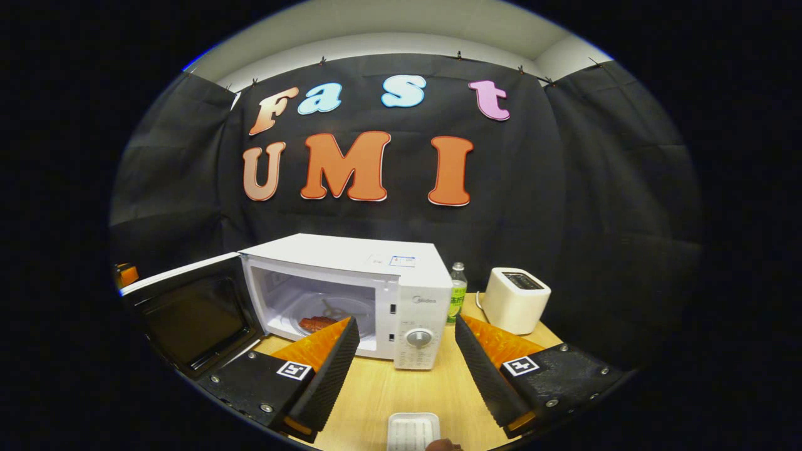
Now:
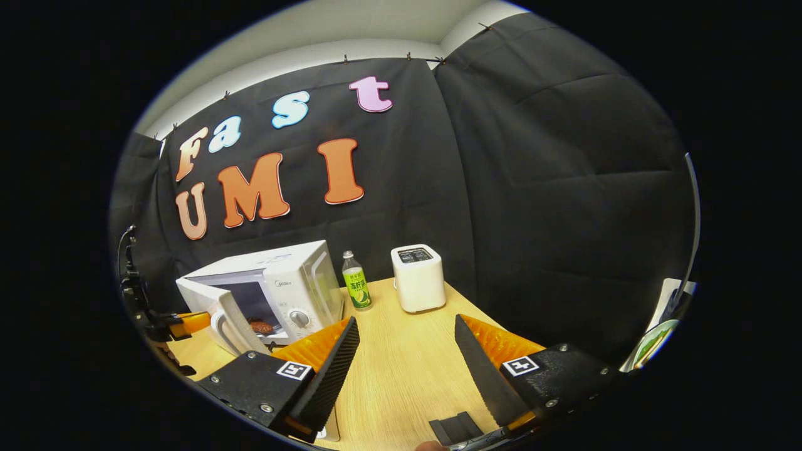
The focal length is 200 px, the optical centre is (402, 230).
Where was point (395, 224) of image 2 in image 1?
[490, 240]
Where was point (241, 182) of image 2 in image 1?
[334, 153]
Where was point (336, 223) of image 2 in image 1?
[432, 224]
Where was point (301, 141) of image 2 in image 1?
[413, 128]
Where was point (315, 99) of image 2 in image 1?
[432, 88]
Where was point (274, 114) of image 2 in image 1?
[385, 91]
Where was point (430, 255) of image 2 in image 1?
[537, 285]
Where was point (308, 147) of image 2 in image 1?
[419, 136]
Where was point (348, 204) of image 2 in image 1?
[451, 208]
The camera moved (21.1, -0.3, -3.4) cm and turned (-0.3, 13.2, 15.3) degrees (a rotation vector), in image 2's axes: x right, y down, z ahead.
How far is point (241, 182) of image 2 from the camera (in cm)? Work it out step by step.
Same point in image 1: (334, 153)
Lens distortion: too large to triangulate
Depth ≈ 69.7 cm
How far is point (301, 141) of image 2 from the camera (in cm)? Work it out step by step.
Same point in image 1: (413, 128)
Lens distortion: too large to triangulate
Depth ≈ 75.8 cm
